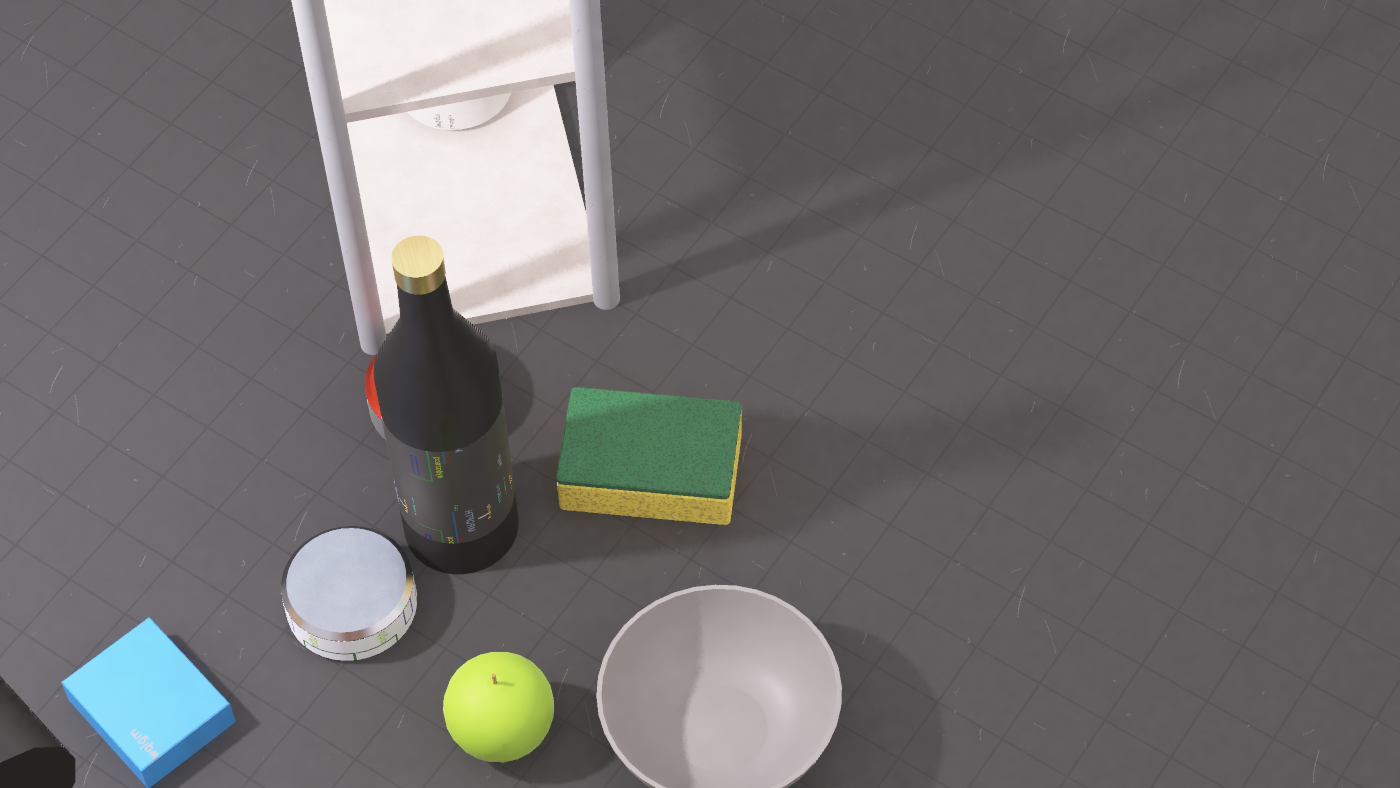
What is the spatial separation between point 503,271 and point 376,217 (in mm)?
103

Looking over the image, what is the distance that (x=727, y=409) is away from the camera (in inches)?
76.26

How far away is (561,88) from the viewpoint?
2141mm

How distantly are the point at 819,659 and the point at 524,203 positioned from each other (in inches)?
17.08

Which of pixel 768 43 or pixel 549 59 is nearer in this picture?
pixel 549 59

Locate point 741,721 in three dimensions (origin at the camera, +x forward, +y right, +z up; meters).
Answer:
(1.849, 0.026, -0.207)

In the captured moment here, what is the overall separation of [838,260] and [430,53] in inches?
14.24

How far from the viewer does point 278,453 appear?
6.464ft

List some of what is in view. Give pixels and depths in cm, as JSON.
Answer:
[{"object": "sponge", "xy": [649, 455], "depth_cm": 191.8}, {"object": "bottle", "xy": [444, 422], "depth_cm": 176.4}]

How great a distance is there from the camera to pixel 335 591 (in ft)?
6.136

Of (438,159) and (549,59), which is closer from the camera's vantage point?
(549,59)

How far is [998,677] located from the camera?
186.8 centimetres

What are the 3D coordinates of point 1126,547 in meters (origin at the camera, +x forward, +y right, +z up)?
(1.919, 0.280, -0.101)

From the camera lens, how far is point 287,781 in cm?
183.6

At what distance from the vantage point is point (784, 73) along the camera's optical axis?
2145mm

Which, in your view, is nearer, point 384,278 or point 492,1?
point 492,1

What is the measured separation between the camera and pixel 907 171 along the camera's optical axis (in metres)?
2.093

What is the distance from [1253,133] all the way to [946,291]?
0.265 meters
